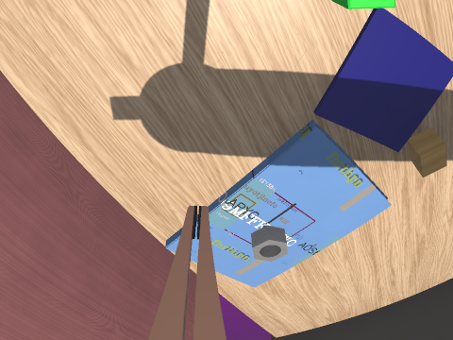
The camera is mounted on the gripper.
1. How far are the pincers' tips from the tile @ x=386, y=81? Report lengths in centimetres. Answer in JSON.
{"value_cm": 19.4}
2. How much reach is still needed along the approach axis to get level with the nut @ x=267, y=238? Report lengths in centimetres. Answer in JSON.
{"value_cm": 9.3}
3. Is the nut @ x=267, y=238 leftward or rightward of the gripper? Answer in JSON.
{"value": "right"}
